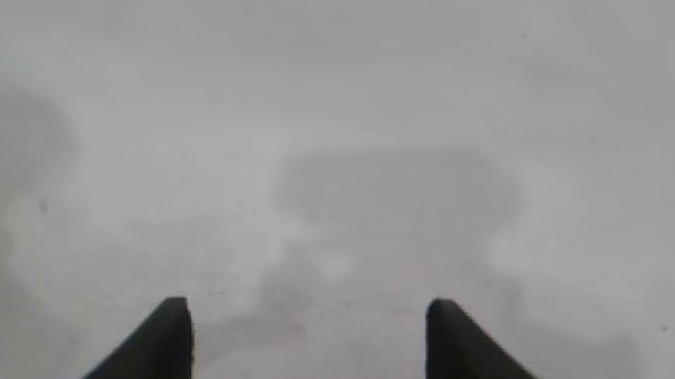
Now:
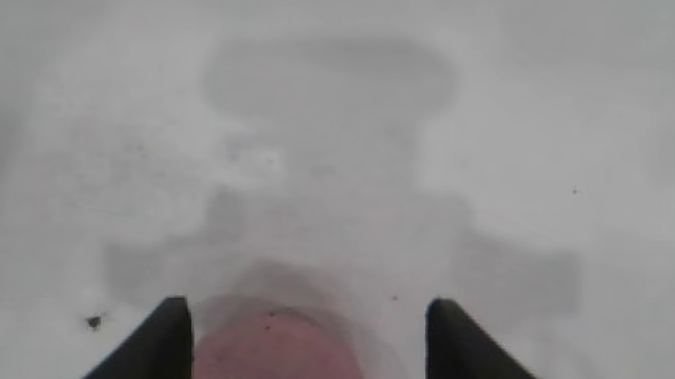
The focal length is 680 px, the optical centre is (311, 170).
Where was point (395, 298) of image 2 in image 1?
out of view
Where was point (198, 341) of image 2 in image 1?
out of view
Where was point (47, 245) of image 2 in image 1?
out of view
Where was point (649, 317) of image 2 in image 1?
out of view
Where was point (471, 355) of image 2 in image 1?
on the gripper
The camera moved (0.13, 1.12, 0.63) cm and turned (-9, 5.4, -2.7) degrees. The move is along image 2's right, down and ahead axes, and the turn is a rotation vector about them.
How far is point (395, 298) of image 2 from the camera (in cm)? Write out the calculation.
Same point in image 1: out of view, so can't triangulate
Depth ≈ 22.3 cm
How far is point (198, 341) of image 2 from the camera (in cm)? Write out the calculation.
Same point in image 1: out of view, so can't triangulate
Depth ≈ 22.5 cm
